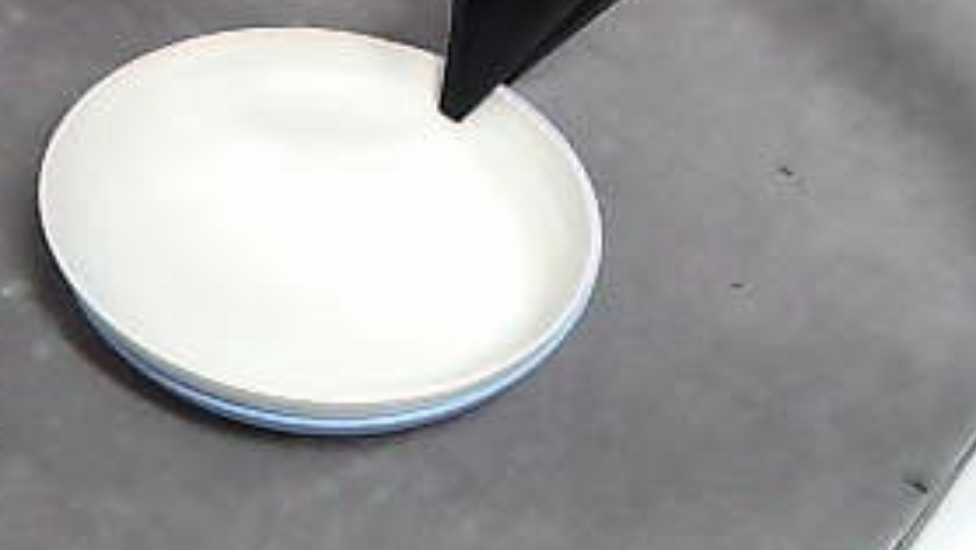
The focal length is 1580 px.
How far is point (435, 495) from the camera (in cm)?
54.9
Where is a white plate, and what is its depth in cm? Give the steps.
Location: (267, 215)
Opposite edges: (43, 225), (599, 225)
Size in the image = 599 − 43 = 556 px
Physical size ≈ 20.5 cm
Depth = focal length × physical size ÷ size in the image = 1580 × 20.5 ÷ 556 = 58.3 cm
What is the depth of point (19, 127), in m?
0.629
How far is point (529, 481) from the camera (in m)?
0.558
